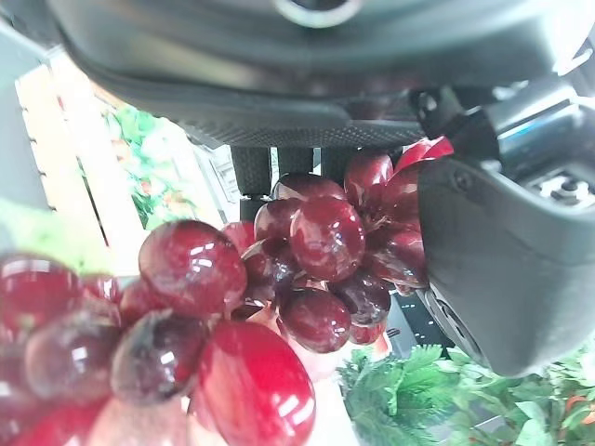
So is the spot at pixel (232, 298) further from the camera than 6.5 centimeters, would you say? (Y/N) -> Y.
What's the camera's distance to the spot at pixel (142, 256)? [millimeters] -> Depth: 86 millimeters.
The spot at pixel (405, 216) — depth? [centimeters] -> Somewhere near 8.5 centimeters.
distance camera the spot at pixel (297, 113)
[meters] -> 0.056 meters or so.
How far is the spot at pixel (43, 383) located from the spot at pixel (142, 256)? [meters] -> About 0.041 meters apart.
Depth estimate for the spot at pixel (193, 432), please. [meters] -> 0.077 meters.
